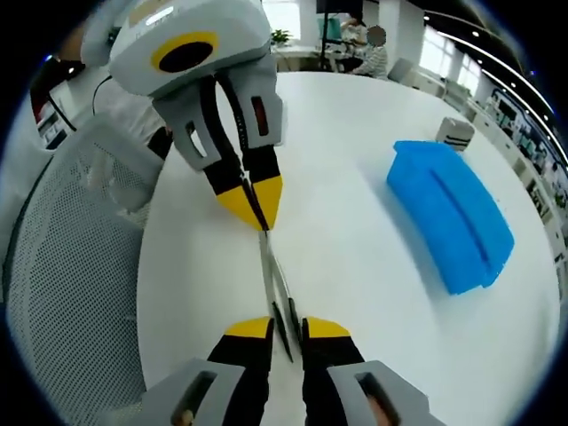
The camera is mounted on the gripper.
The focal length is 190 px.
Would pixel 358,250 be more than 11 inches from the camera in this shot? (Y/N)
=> N.
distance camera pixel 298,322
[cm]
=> 12.5
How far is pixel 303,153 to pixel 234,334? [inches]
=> 8.3
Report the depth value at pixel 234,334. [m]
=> 0.078
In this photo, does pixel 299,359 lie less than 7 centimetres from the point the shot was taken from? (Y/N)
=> N.
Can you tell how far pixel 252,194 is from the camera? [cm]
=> 14.2
